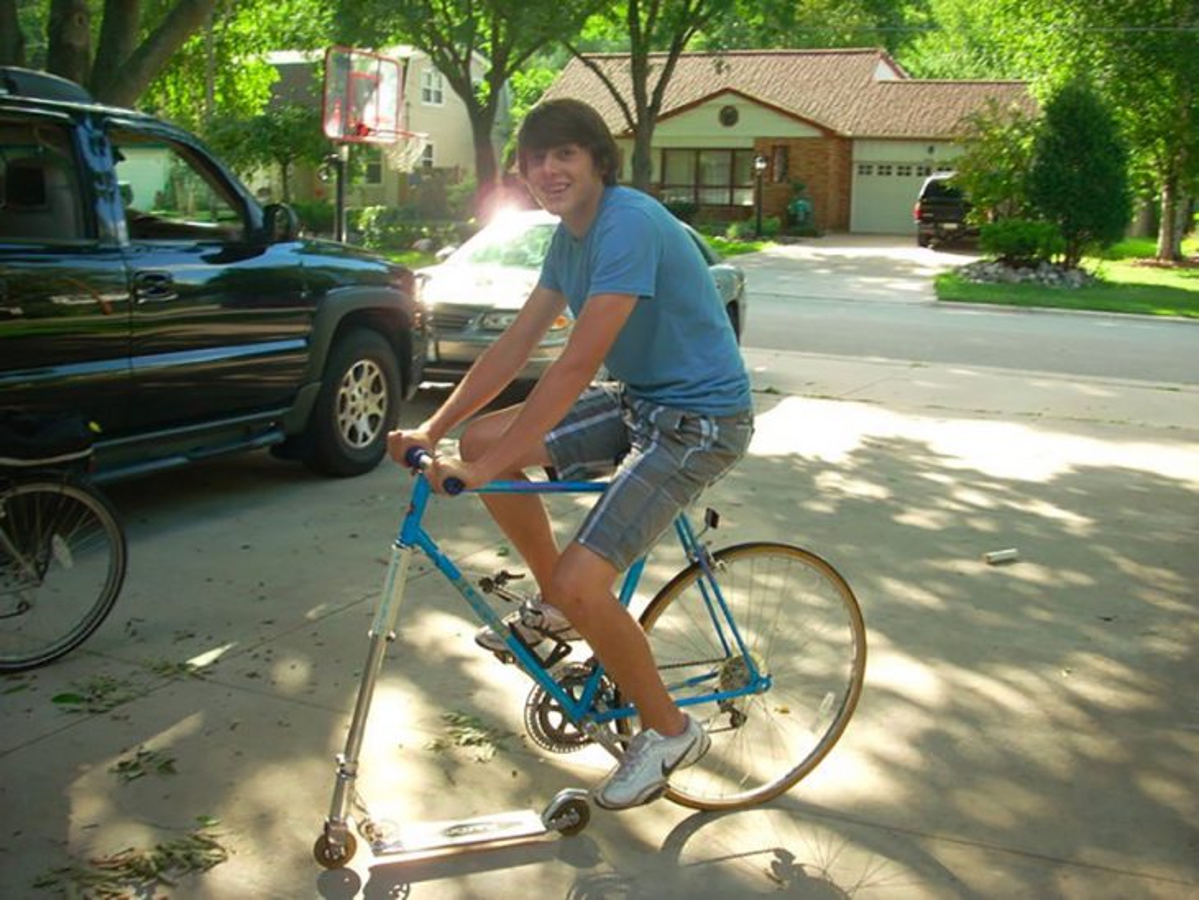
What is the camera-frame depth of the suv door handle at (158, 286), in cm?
684.0
